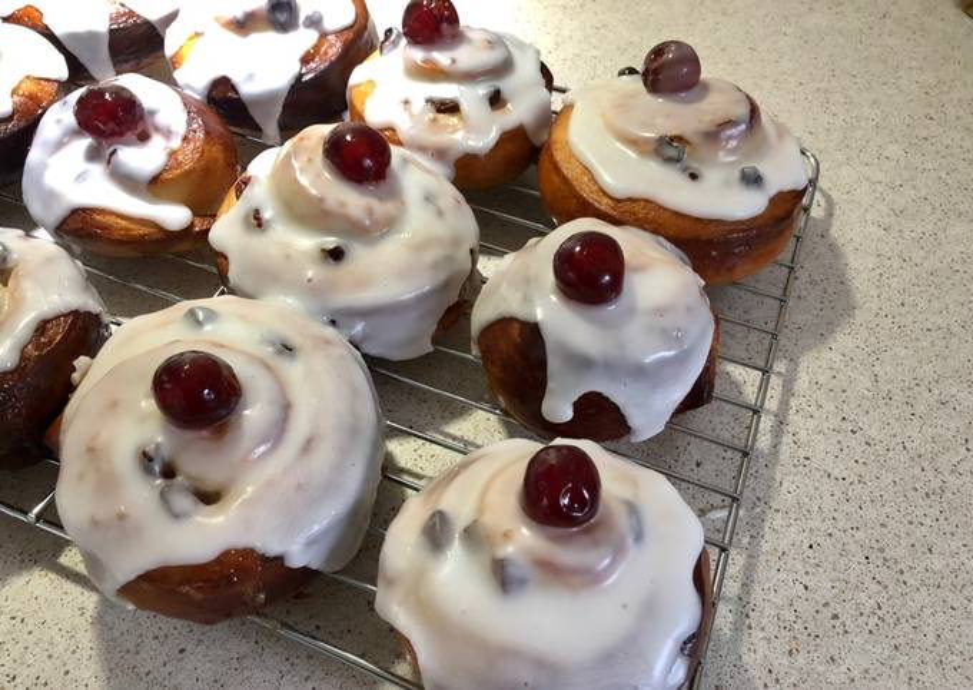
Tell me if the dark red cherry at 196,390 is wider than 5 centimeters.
no
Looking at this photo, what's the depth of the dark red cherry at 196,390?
34.7 centimeters
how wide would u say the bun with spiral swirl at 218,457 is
9.0 centimeters
